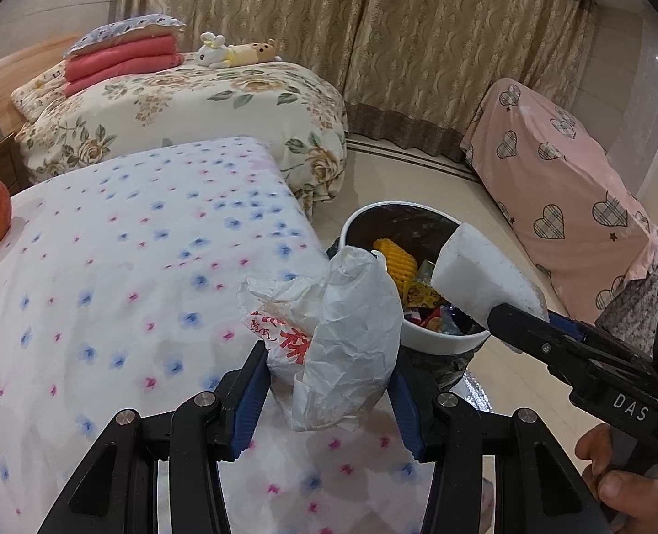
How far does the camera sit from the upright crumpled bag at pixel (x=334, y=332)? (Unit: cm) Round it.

8 cm.

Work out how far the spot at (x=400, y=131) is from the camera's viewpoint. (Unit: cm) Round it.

184 cm.

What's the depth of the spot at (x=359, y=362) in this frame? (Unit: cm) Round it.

8 cm.

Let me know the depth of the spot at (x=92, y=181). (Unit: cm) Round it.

26 cm.

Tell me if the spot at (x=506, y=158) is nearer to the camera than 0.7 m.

No.

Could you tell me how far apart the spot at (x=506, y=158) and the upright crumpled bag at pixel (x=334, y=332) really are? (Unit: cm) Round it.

183 cm.

